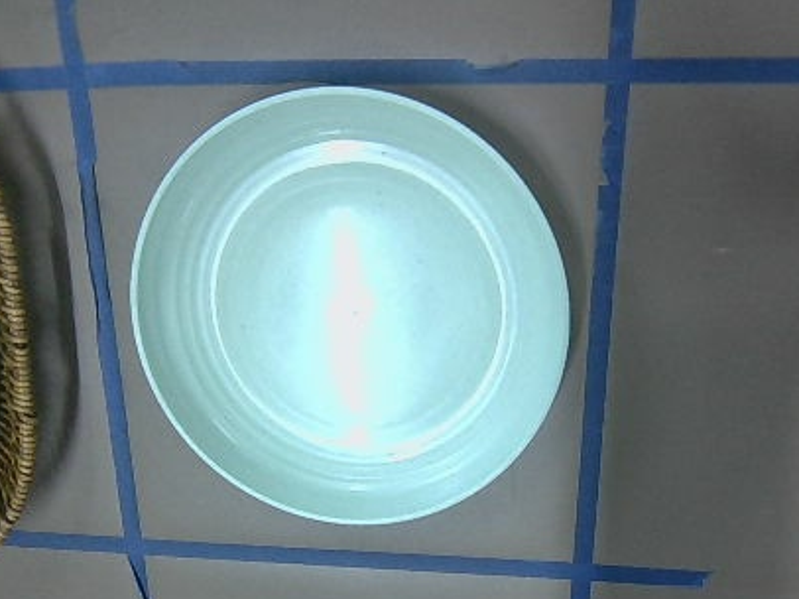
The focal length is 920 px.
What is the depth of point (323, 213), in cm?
40.9
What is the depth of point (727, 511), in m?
0.444
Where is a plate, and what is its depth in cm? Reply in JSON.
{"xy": [349, 290], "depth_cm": 42.1}
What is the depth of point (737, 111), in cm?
38.0
